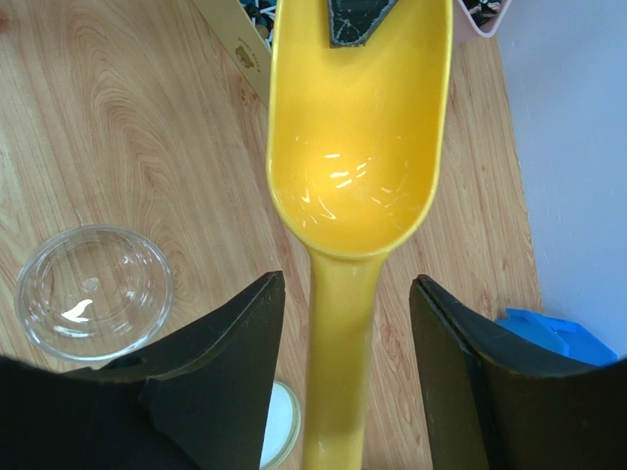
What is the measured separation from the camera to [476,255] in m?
0.569

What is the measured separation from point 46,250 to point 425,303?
0.275 meters

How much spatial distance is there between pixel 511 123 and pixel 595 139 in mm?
122

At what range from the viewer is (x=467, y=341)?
8.3 centimetres

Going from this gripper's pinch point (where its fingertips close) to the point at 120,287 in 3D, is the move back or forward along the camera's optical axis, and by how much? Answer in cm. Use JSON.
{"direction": "forward", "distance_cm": 17.2}

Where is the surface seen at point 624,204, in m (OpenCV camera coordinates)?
(0.419, -0.041, 0.531)

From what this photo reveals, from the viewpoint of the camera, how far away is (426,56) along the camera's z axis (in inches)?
5.50

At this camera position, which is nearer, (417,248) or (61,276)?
(61,276)

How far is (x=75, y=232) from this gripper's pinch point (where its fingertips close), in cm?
23.3

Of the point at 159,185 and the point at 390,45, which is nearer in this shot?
the point at 390,45

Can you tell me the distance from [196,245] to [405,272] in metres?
0.247

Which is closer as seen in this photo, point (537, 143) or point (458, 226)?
point (458, 226)

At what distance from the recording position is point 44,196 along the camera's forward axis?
29.5cm

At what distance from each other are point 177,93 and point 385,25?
242mm

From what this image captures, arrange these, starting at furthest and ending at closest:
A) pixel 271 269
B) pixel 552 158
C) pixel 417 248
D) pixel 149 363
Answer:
pixel 552 158 → pixel 417 248 → pixel 271 269 → pixel 149 363

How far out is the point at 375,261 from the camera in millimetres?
136

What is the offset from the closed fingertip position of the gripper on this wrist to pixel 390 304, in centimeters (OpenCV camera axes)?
(7.8, 6.3, 32.8)

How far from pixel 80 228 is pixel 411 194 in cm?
25.4

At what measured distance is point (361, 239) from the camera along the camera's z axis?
139 mm

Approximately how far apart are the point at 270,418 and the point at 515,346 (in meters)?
0.350

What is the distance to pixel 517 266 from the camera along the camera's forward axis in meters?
0.632

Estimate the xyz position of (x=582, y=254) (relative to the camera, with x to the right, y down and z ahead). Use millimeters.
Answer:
(403, 29, 597)

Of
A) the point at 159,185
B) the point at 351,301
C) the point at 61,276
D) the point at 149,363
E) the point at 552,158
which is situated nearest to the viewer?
the point at 149,363

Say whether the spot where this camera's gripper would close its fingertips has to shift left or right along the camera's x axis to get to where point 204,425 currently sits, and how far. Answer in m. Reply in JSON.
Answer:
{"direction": "left", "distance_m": 0.029}

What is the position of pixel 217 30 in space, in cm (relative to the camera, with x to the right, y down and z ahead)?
(-7.8, -17.0, 35.5)

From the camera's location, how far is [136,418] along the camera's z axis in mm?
53

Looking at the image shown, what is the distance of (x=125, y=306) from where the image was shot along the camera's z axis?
32.2 cm
